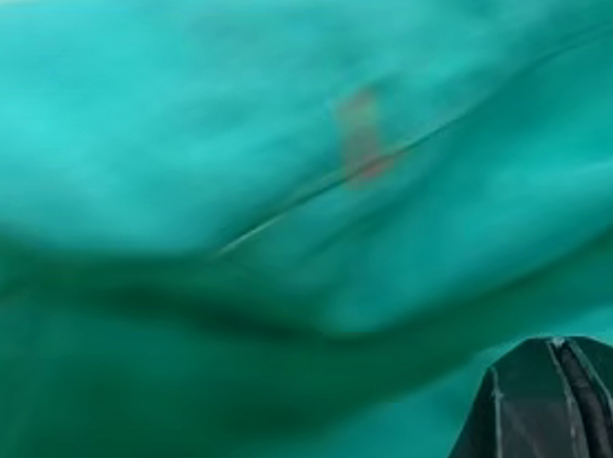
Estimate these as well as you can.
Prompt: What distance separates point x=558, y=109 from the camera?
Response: 11.0 cm.

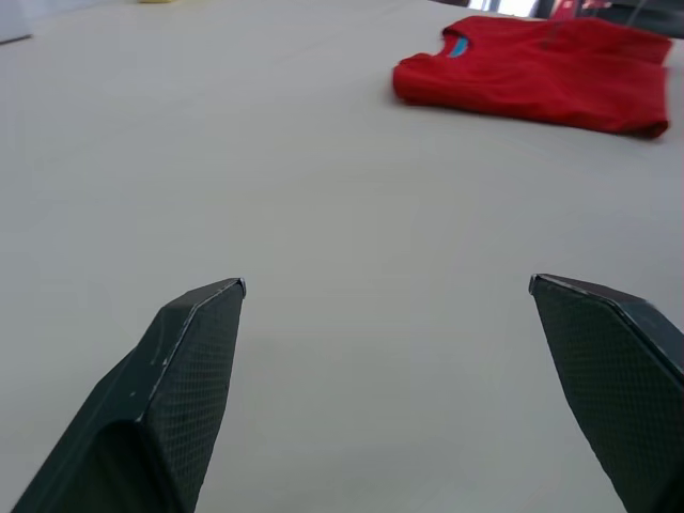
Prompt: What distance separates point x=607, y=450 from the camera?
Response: 7.1 cm.

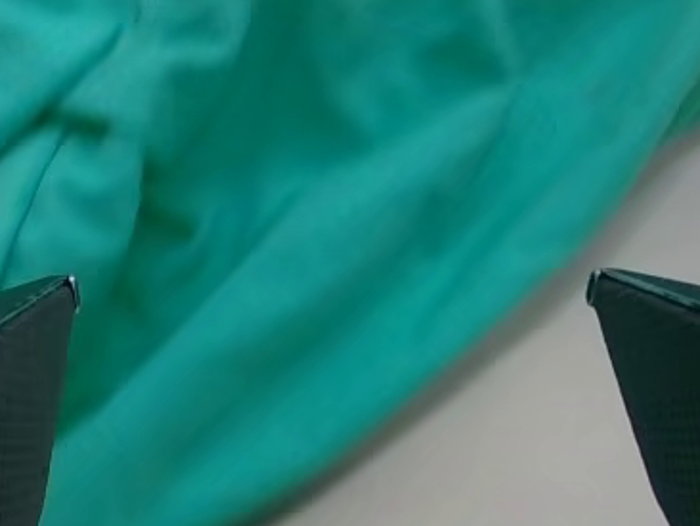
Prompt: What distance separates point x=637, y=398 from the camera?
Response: 9.7 cm.

